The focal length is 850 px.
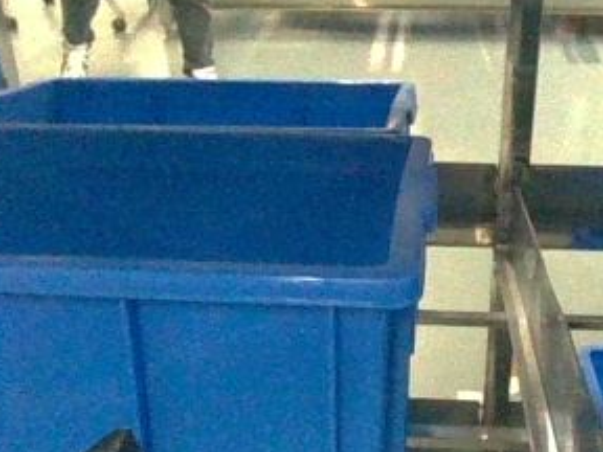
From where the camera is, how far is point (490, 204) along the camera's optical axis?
107.6 centimetres

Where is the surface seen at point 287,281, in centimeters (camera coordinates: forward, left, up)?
(39.4, 0.5, -2.6)

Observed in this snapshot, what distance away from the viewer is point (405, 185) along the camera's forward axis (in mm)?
552

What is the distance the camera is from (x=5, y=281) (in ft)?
1.38

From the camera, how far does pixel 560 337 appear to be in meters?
0.66

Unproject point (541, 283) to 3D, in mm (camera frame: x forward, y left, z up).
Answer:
(767, -223, -54)

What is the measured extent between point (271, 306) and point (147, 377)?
78 mm

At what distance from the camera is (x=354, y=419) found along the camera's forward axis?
0.43 metres

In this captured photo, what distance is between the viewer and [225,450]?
443mm

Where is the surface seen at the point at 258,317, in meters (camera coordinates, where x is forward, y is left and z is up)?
(0.411, 0.019, -0.044)

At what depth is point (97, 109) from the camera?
1.09m

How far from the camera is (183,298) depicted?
40.6 cm

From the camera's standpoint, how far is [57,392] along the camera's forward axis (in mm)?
447
